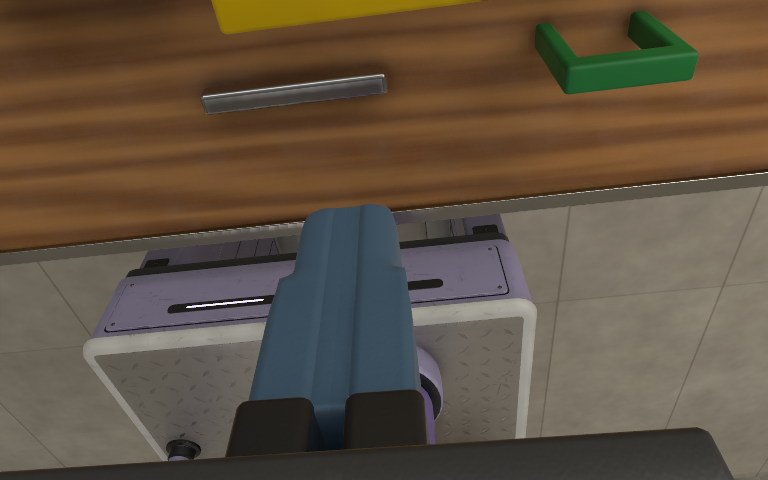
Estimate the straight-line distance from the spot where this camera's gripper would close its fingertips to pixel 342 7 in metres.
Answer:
0.23

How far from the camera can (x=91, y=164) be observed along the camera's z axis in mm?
577

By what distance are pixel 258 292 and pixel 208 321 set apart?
0.07 metres

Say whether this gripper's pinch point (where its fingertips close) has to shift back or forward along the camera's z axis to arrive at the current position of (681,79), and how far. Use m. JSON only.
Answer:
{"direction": "forward", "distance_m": 0.285}

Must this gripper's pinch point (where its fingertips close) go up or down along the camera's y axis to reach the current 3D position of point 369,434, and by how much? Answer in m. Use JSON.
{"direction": "down", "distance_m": 0.020}

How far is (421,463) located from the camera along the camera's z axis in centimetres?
6.3

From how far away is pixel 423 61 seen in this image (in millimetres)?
510

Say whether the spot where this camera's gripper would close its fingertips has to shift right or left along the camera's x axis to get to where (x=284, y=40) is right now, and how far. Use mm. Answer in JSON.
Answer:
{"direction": "left", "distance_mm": 86}

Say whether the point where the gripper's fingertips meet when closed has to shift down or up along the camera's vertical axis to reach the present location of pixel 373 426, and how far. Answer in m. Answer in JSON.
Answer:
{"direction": "down", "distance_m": 0.019}

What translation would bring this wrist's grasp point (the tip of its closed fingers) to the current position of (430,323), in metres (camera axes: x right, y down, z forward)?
(0.062, 0.094, 0.515)

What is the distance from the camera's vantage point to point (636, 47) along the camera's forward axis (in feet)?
1.66

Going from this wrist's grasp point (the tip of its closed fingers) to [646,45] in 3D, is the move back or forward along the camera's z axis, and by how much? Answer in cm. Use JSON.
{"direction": "forward", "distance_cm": 32.7}

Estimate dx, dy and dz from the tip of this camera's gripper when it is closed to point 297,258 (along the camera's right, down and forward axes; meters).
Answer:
(-0.012, -0.003, -0.023)

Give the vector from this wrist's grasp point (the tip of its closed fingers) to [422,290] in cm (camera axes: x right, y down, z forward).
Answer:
(5.4, 5.6, 53.6)

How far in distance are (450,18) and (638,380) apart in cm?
227.2

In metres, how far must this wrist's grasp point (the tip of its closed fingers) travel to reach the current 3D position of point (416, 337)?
0.54

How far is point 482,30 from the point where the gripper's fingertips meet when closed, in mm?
424

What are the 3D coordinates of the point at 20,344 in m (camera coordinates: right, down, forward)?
(-1.433, 0.412, 2.107)

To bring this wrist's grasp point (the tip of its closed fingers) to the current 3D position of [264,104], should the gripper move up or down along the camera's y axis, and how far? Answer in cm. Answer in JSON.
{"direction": "up", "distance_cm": 13.7}

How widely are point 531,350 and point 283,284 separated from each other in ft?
2.09
